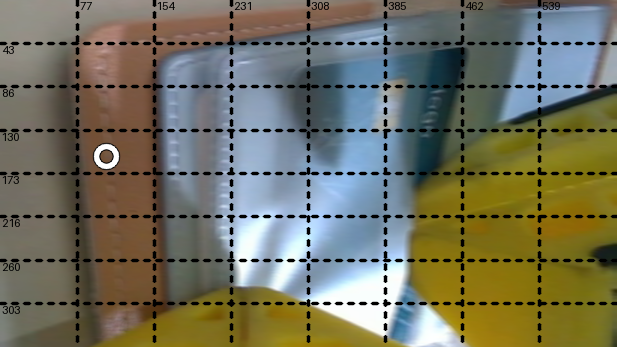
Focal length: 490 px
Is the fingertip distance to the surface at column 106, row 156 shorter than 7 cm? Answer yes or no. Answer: yes
